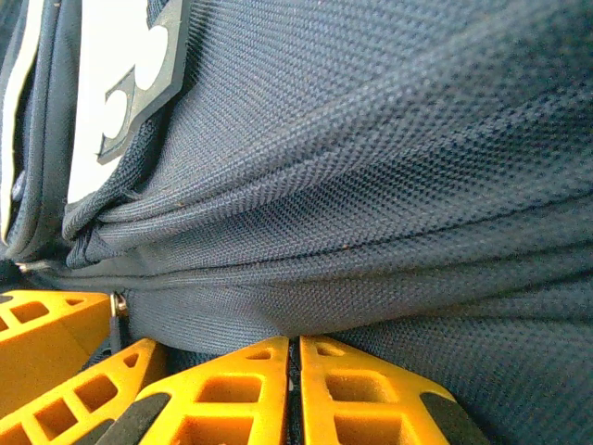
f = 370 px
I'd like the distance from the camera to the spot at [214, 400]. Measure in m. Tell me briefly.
Maybe 0.071 m.

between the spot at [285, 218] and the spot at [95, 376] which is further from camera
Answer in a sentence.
The spot at [95, 376] lies farther out.

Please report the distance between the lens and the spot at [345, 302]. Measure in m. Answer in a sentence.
The camera is 0.066 m from the spot at [345, 302].

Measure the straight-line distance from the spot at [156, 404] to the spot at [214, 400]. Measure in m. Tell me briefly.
About 0.013 m.

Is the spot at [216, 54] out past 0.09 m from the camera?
no

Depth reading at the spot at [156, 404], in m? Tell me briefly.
Maybe 0.061 m.

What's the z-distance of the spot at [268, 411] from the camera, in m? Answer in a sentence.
I'd estimate 0.059 m.

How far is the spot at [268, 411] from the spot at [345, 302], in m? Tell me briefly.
Estimated: 0.022 m.

